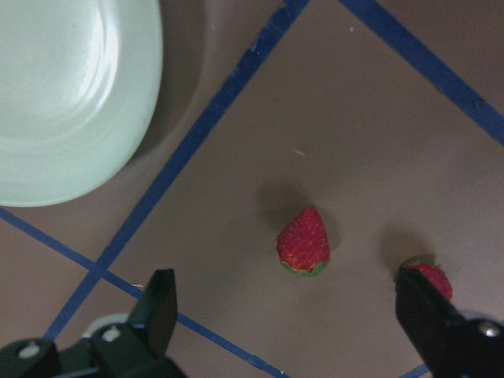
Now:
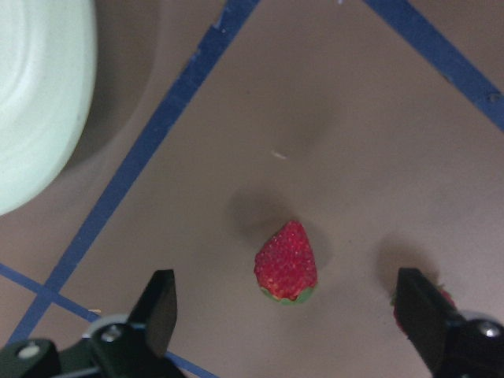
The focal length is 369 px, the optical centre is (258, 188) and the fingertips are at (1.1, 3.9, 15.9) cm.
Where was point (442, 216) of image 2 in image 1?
[437, 205]
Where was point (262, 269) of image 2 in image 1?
[284, 246]
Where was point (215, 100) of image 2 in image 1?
[248, 107]
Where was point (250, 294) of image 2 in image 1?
[272, 267]
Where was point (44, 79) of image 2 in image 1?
[113, 90]
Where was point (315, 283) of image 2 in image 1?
[328, 259]
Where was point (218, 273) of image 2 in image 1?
[245, 251]
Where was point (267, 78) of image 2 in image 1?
[291, 89]
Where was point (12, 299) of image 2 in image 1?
[67, 275]
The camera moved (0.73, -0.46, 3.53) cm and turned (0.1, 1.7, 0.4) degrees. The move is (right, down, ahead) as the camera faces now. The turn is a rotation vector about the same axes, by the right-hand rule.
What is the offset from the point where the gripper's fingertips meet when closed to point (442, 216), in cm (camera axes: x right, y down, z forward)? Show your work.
Same point in image 1: (437, 205)
Lens distortion: small
Without the rotation = (437, 205) rotated by (-0.1, -1.7, -0.4) degrees = (424, 204)
Disparity in x = 424 − 442 = -18 px
Pixels from centre = 424 − 258 = 166 px
Depth = (focal length × move right − pixels from centre × move ahead) ÷ disparity = (369 × 0.73 − 166 × 3.53) ÷ (-18) = (269.37 − 585.98) ÷ (-18) = -316.61 ÷ (-18) = 17.6 cm
Right of the camera = (x − centre x) × depth ÷ focal length = (442 − 258) × 17.6 ÷ 369 = 8.8 cm
Down from the camera = (y − centre y) × depth ÷ focal length = (216 − 188) × 17.6 ÷ 369 = 1.3 cm
From the fingertips = (right, down, depth) − fingertips = (8.8, 1.3, 17.6) − (1.1, 3.9, 15.9) = (7.7, -2.6, 1.7) cm
Would closing now pinch that exact spot? no
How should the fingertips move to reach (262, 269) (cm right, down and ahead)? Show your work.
Same point in image 1: (284, 246)
Lens distortion: small
Without the rotation = (284, 246) rotated by (-0.1, -1.7, -0.4) degrees = (273, 246)
Disparity in y = 246 − 269 = -23 px
Pixels from centre = 246 − 188 = 58 px
Depth = (focal length × move down − pixels from centre × move ahead) ÷ disparity = (369 × (-0.46) − 58 × 3.53) ÷ (-23) = (-169.74 − 204.74) ÷ (-23) = -374.48 ÷ (-23) = 16.3 cm
Right of the camera = (x − centre x) × depth ÷ focal length = (262 − 258) × 16.3 ÷ 369 = 0.2 cm
Down from the camera = (y − centre y) × depth ÷ focal length = (269 − 188) × 16.3 ÷ 369 = 3.6 cm
From the fingertips = (right, down, depth) − fingertips = (0.2, 3.6, 16.3) − (1.1, 3.9, 15.9) = (-0.9, -0.3, 0.4) cm
Would closing now pinch that exact spot? yes
